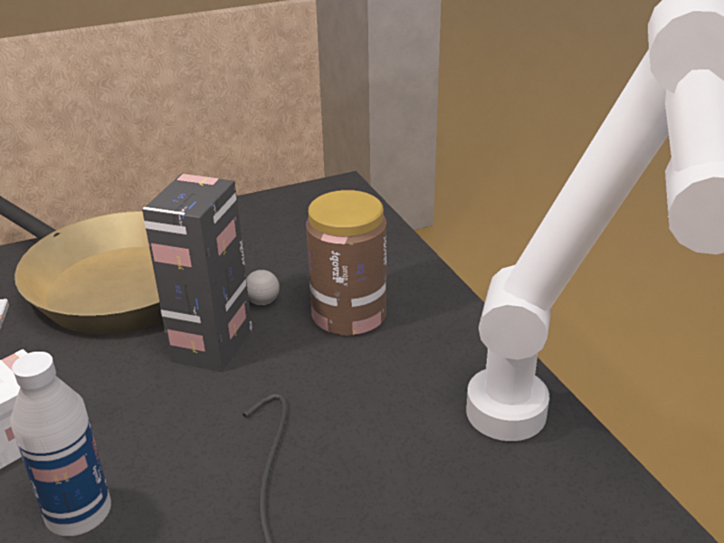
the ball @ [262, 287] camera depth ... 965mm
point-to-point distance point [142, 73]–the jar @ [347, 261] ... 587mm
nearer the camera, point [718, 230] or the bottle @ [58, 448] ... point [718, 230]
